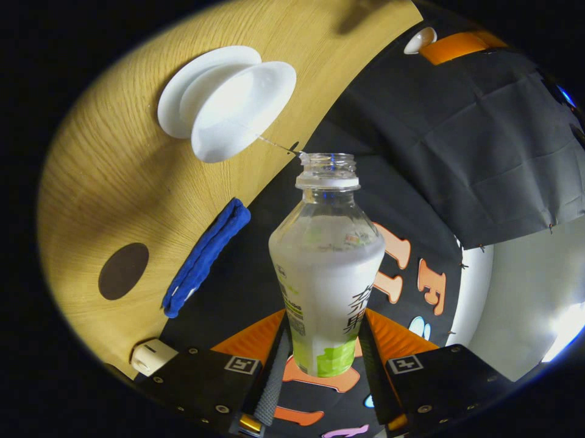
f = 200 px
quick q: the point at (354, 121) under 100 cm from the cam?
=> Yes
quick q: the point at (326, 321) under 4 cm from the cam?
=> No
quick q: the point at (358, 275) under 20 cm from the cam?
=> Yes
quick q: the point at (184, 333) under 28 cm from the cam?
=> No
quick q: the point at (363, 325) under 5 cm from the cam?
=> No
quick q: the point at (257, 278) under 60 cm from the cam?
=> Yes
